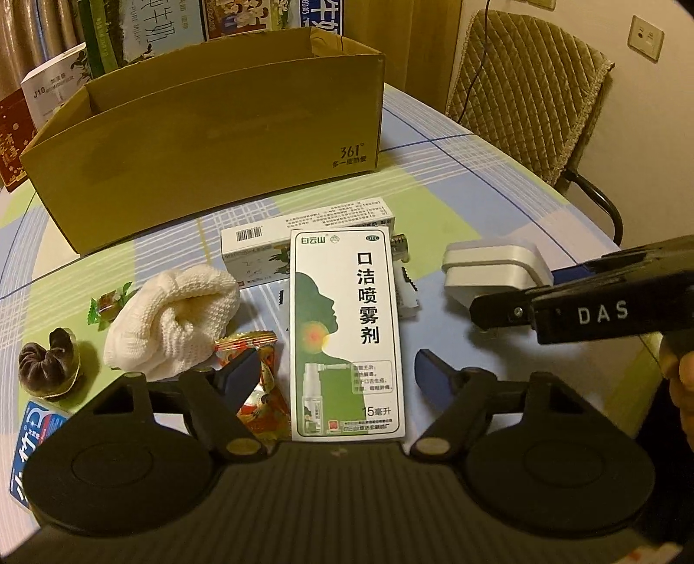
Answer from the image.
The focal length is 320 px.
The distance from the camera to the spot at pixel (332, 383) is 15 centimetres.
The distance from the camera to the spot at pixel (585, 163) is 62 centimetres.
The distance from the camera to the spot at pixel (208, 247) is 26 centimetres.
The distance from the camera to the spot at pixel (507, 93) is 67 centimetres.
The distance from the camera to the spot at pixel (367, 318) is 16 centimetres.
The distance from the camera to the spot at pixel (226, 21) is 42 centimetres.
